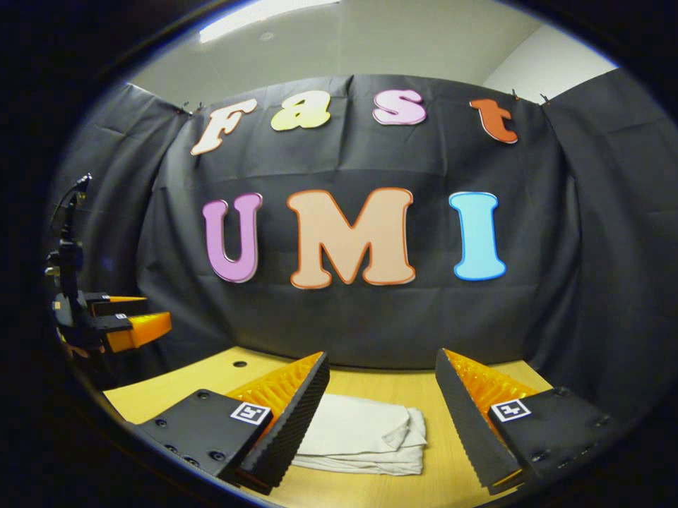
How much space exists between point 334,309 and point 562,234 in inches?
32.68

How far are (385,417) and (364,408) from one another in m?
0.06

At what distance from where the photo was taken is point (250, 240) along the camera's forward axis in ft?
2.42

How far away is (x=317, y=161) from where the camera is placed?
712 millimetres

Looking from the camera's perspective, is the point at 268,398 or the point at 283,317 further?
the point at 283,317

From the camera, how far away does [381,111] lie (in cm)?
67.7

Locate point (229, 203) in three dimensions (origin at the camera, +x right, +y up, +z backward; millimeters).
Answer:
(-424, 215, -774)

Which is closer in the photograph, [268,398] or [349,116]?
[268,398]

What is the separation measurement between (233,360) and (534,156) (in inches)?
55.81

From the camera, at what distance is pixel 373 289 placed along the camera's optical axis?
0.65 meters

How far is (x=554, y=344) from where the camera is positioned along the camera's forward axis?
0.44 metres

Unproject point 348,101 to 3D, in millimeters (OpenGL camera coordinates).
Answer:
(-1, 680, -699)

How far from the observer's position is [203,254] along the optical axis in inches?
31.82

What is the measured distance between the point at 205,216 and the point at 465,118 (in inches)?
42.38

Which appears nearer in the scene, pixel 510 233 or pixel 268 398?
pixel 268 398

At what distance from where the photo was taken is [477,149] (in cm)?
58.3

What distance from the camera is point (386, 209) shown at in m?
0.65

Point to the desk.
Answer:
(438, 480)

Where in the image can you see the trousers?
[360,437]
